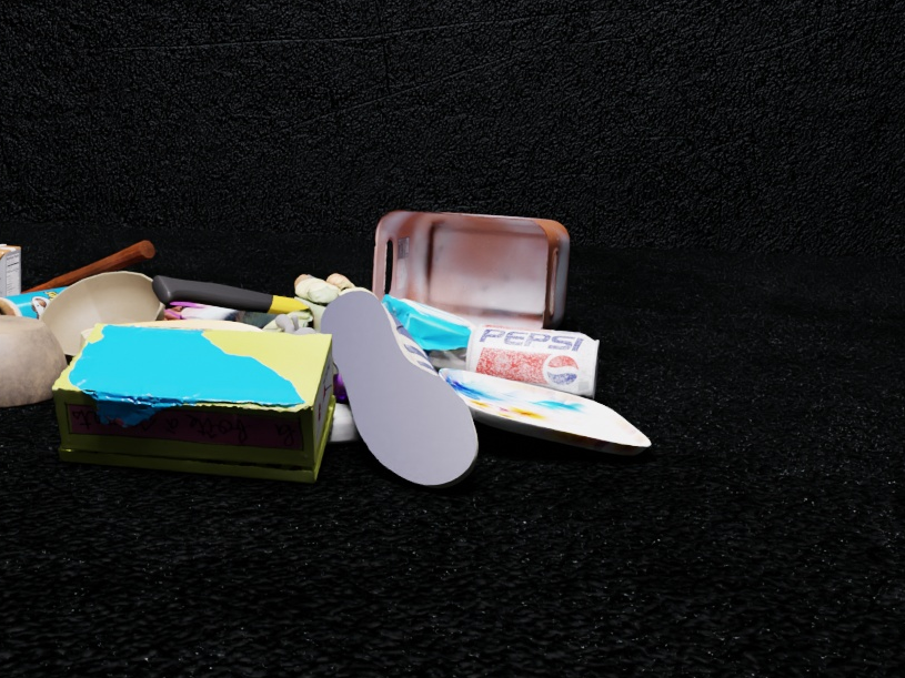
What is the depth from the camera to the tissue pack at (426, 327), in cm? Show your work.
Edges: (381, 301), (472, 332)
Actual size parallel to the image plane ~ 11.9 cm
Size in the image = sqrt((472 - 381)**2 + (332 - 301)**2) = 96 px
Focal length ~ 1020 px
Distance from the camera = focal length * actual size / size in the image = 1020 * 11.9 / 96 = 126.4 cm
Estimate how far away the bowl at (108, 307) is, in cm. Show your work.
Edges: (48, 327), (152, 281)
Actual size parallel to the image plane ~ 13.6 cm
Size in the image = sqrt((152 - 48)**2 + (327 - 281)**2) = 114 px
Distance from the camera = focal length * actual size / size in the image = 1020 * 13.6 / 114 = 121.7 cm
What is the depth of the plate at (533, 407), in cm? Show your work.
Edges: (458, 395), (649, 439)
Actual size parallel to the image plane ~ 18.9 cm
Size in the image = sqrt((649 - 458)**2 + (439 - 395)**2) = 196 px
Distance from the camera = focal length * actual size / size in the image = 1020 * 18.9 / 196 = 98.4 cm
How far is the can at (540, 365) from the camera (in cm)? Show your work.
Edges: (469, 340), (596, 369)
Actual size parallel to the image plane ~ 14.3 cm
Size in the image = sqrt((596 - 469)**2 + (369 - 340)**2) = 130 px
Distance from the camera = focal length * actual size / size in the image = 1020 * 14.3 / 130 = 112.2 cm
